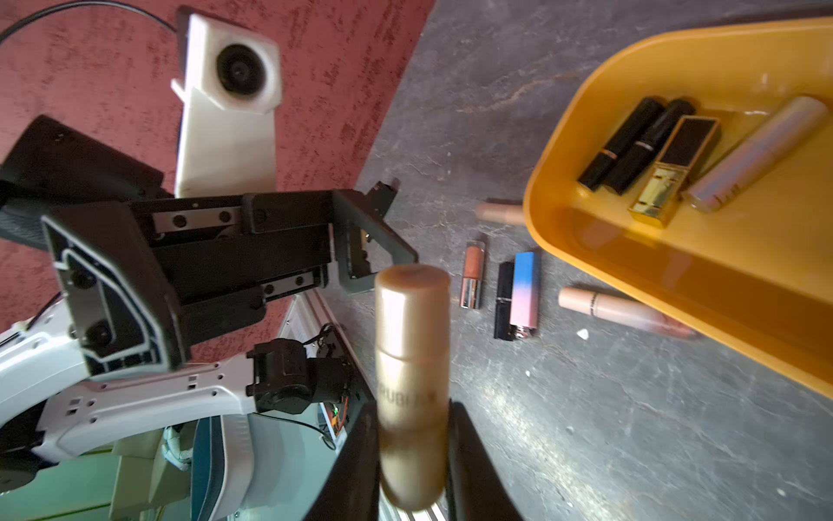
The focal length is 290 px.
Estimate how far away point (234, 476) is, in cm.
62.2
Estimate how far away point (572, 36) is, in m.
0.336
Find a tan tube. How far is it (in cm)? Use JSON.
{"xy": [412, 286], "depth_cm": 7.0}
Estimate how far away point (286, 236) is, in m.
0.179
